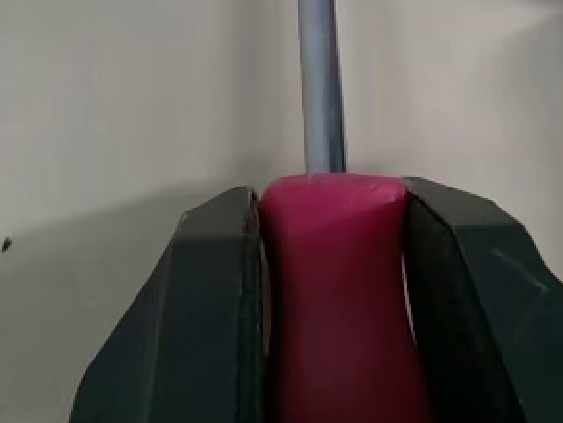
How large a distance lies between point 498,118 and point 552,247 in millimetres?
21

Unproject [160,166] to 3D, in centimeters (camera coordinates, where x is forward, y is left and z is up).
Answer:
(10.6, 1.7, 0.6)

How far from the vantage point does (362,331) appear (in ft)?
0.277

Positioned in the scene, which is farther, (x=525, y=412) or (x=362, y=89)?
(x=362, y=89)

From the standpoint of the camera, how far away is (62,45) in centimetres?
11.2

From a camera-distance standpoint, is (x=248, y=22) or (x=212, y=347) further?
(x=248, y=22)

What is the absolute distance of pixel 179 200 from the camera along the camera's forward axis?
10.4 cm

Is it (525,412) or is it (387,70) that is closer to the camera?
(525,412)

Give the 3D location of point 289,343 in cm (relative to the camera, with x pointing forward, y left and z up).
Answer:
(8.5, -0.1, -1.4)

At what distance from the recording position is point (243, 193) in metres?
0.097

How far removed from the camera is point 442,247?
0.080 metres

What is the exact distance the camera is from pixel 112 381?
0.221 ft

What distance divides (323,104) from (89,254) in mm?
38

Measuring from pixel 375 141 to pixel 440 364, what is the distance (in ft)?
0.128

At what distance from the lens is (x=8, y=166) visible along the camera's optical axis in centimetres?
10.5

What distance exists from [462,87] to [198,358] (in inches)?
2.65

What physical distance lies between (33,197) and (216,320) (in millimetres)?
45

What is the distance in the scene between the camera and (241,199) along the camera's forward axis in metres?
0.095

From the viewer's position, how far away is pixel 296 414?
0.081m

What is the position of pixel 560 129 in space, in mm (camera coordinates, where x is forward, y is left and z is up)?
(113, -42, 12)
